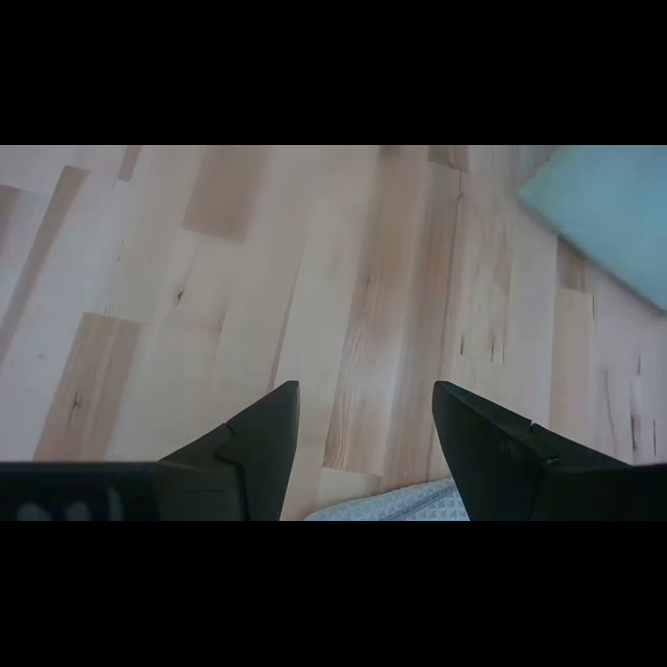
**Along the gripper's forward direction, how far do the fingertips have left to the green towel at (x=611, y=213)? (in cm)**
19.5

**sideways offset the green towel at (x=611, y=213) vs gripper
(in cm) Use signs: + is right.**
21.3

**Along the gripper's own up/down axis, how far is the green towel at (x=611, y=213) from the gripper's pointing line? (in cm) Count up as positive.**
5.2

